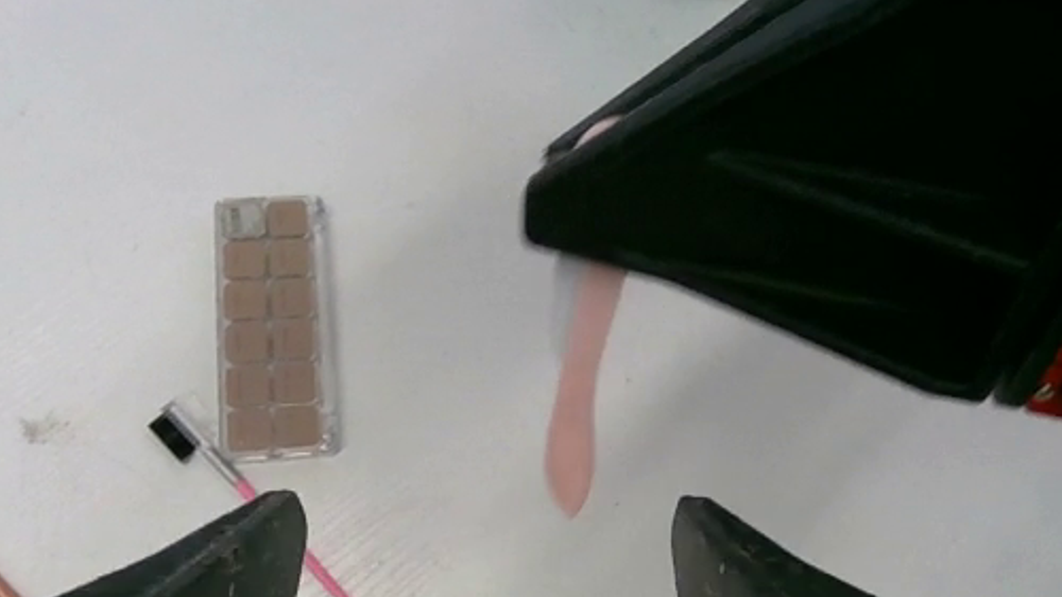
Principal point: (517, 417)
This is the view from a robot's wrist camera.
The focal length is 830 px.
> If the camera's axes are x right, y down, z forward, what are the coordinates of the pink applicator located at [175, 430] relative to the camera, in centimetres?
(-15.3, 0.6, 36.9)
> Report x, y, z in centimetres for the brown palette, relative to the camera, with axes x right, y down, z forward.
(-10.7, -0.2, 37.1)
